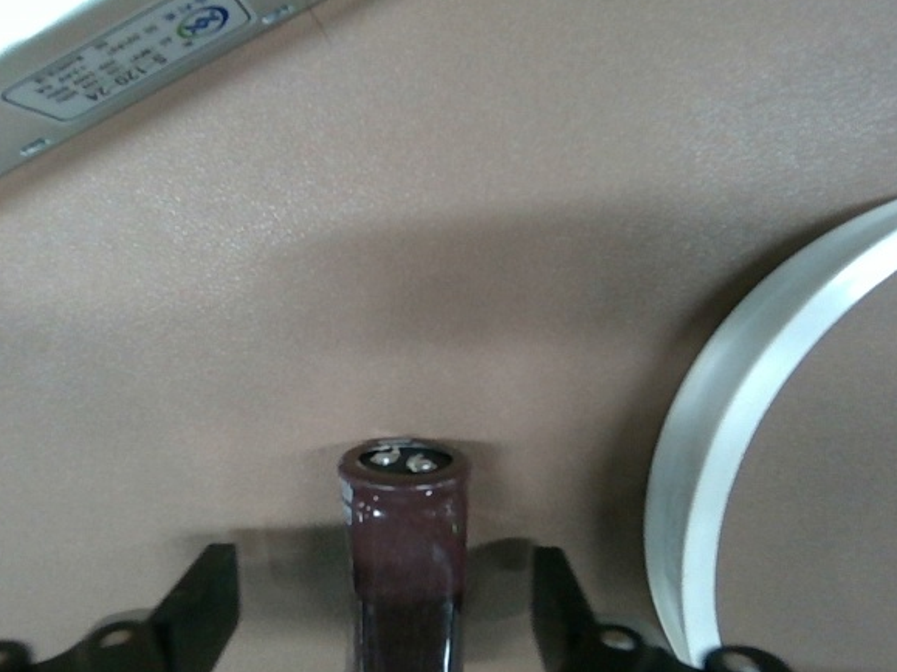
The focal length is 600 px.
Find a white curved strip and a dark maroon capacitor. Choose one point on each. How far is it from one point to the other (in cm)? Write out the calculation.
White curved strip: pixel (724, 397), depth: about 12.6 cm
Dark maroon capacitor: pixel (405, 486), depth: about 12.6 cm
Gap in the image plane: about 7.0 cm
Depth gap = 12.6 - 12.6 = 0.0 cm
Straight-line distance = sqrt(gap in the image plane^2 + depth gap^2) = sqrt(7.0^2 + 0.0^2) = 7.0 cm
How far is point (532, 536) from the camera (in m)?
0.153
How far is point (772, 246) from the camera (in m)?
0.139
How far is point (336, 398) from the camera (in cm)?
14.8
